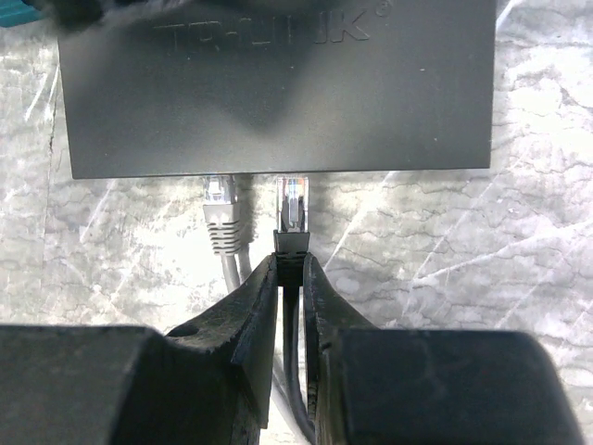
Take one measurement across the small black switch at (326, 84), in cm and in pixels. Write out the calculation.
Physical span ≈ 15.1 cm
Edges: (63, 91), (492, 80)
Span in pixels = √((492 - 63)² + (91 - 80)²) = 429 px
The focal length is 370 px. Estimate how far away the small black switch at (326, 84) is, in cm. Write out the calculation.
Depth = focal length · physical span / span in pixels = 370 · 15.1 / 429 = 13.0 cm
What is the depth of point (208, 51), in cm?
12.8
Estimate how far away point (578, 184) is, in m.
0.142
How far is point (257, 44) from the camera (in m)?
0.125
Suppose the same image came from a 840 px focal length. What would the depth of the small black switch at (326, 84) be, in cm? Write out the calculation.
Depth = focal length · physical span / span in pixels = 840 · 15.1 / 429 = 29.6 cm
